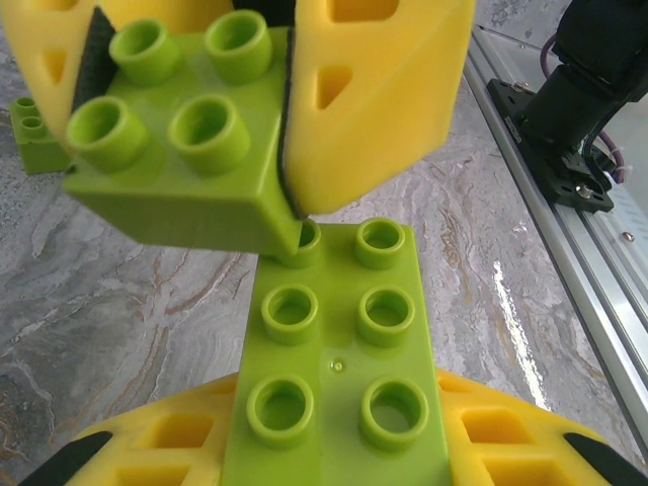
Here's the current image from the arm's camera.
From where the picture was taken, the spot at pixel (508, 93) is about 444 mm away.
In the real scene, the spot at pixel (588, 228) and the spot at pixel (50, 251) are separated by 379 mm, point to point.
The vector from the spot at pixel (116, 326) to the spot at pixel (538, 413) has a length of 153 mm.
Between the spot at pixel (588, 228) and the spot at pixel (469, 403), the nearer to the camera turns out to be the spot at pixel (469, 403).
